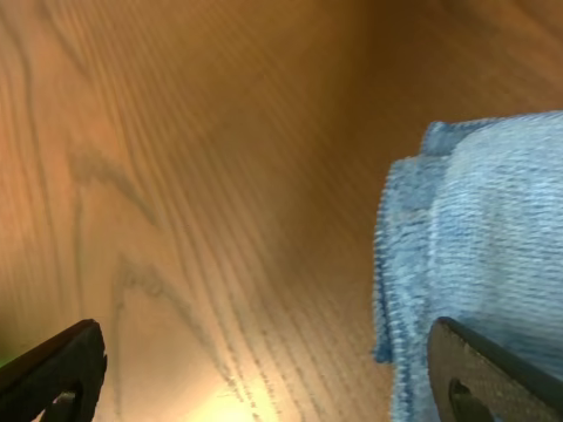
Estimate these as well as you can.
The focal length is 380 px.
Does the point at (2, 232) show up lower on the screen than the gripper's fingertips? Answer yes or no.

no

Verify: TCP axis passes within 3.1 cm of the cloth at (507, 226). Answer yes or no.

no

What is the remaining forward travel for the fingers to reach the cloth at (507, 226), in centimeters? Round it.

2

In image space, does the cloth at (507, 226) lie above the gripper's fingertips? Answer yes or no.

yes

